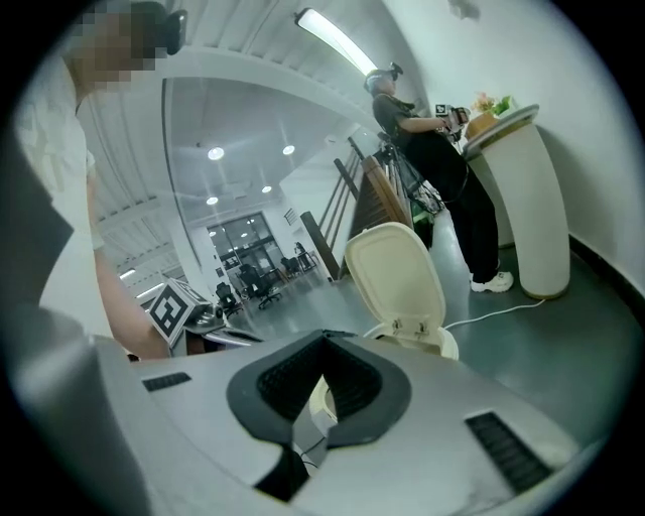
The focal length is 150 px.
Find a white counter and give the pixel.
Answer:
(523, 202)

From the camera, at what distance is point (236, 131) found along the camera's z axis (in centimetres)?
342.4

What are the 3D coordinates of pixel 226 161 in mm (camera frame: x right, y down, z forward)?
(-3178, -3103, 4143)

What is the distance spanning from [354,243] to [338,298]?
1.870 m

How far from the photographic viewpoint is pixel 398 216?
1.655 metres

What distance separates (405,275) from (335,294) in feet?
6.884

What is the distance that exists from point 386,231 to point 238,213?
7.219 m

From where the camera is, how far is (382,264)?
1.032ft

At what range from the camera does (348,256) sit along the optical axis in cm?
37.0

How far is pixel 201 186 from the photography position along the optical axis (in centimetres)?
436.5

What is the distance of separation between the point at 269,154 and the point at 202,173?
245.2cm

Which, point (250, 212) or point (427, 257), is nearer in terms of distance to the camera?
point (427, 257)

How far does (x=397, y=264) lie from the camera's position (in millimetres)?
283

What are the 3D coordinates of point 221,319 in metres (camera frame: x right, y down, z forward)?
(-0.166, 0.110, 0.214)

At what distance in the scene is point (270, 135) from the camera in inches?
161.14

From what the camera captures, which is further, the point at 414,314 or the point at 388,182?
the point at 388,182

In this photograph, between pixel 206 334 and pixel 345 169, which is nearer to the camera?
pixel 206 334

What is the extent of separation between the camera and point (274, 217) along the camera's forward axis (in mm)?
6449
